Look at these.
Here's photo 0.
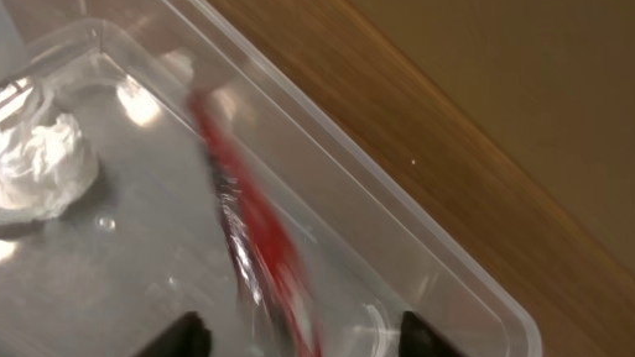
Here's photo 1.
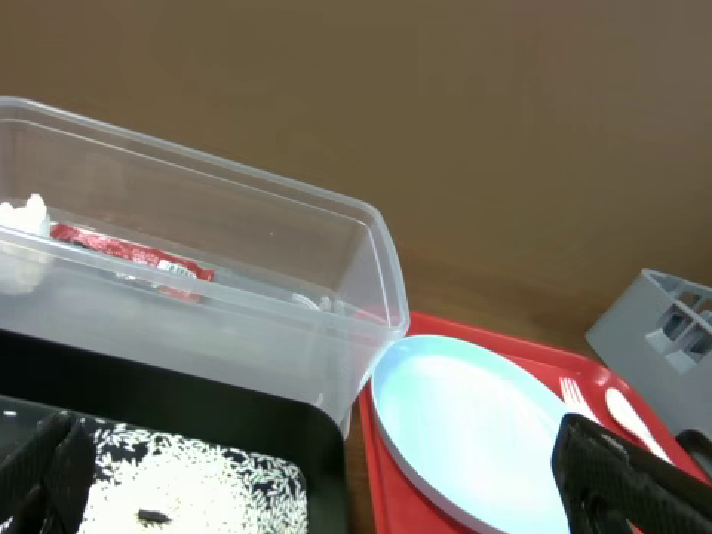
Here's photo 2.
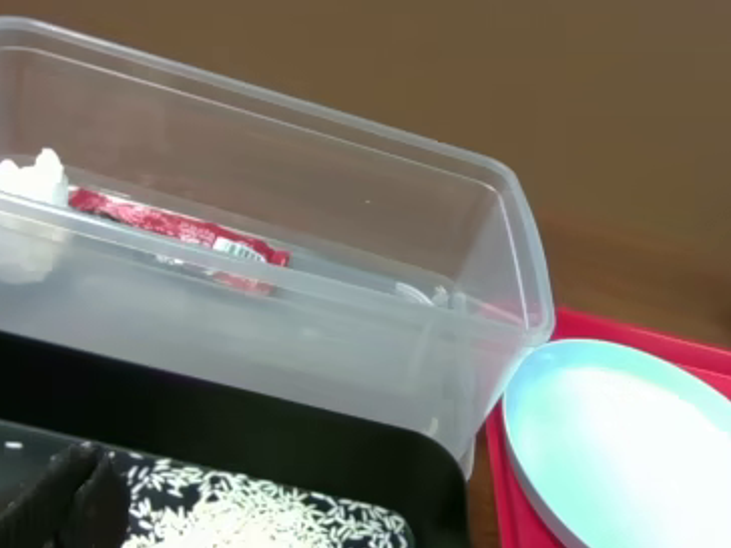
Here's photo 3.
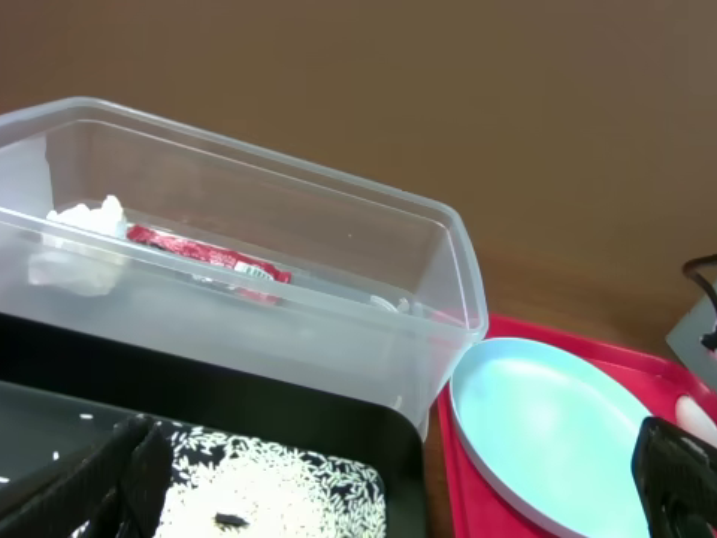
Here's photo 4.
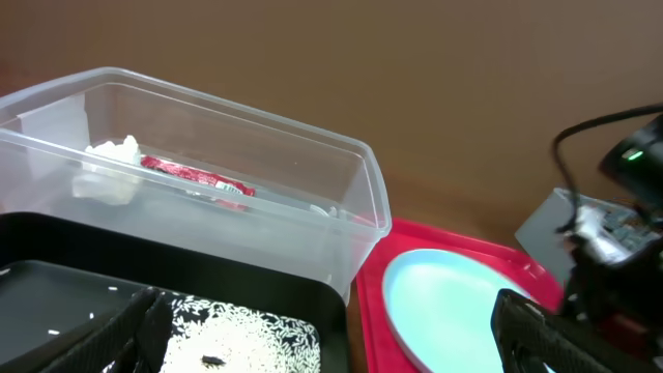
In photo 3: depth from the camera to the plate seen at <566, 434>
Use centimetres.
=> 35.3
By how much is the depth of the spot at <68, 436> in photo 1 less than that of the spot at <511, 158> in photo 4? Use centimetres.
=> 57.5
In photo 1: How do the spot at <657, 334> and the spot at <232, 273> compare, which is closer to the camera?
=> spot at <232, 273>
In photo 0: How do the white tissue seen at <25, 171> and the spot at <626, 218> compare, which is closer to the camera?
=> white tissue seen at <25, 171>
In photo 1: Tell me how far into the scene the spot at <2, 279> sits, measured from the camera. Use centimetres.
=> 23.5
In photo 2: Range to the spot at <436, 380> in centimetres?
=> 27.4
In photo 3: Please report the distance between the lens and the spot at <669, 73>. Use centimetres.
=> 52.6
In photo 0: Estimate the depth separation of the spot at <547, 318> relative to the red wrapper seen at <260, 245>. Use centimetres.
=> 9.8
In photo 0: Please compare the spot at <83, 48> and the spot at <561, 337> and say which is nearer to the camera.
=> spot at <83, 48>
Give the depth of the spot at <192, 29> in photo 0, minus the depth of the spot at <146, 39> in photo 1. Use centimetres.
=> -30.8
